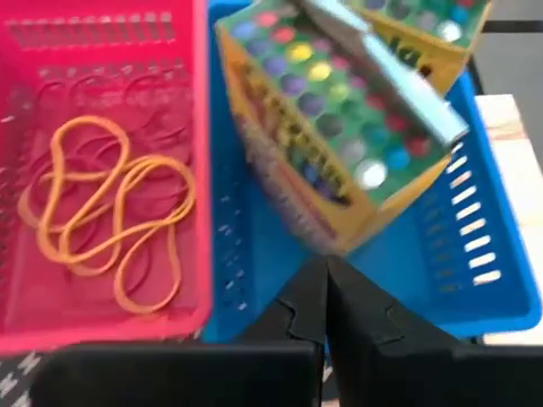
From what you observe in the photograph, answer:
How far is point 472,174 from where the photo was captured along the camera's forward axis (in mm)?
146

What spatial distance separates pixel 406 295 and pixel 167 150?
0.143 m

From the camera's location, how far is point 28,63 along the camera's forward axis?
0.193 m

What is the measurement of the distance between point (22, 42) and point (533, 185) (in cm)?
41.4

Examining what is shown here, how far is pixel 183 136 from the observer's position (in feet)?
0.651

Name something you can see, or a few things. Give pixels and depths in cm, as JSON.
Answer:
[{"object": "blue plastic basket", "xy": [479, 271], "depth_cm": 14.2}, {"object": "crayon boxes", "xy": [330, 124], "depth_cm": 9.9}]

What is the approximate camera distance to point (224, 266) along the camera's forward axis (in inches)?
5.40

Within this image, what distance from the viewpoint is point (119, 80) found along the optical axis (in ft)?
0.665

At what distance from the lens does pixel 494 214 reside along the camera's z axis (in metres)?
0.133

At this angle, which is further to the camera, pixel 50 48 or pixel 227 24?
pixel 50 48

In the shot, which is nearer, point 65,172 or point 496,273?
point 496,273

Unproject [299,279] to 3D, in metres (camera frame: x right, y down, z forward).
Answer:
(0.007, 0.018, 0.085)

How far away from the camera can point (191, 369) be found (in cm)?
3.5

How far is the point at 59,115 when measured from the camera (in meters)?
0.201

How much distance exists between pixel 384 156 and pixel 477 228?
75 mm

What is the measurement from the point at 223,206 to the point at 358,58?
0.243ft

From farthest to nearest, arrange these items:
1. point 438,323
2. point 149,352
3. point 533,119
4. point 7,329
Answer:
point 533,119, point 7,329, point 438,323, point 149,352

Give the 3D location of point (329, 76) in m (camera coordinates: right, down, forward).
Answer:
(0.017, -0.037, 0.104)
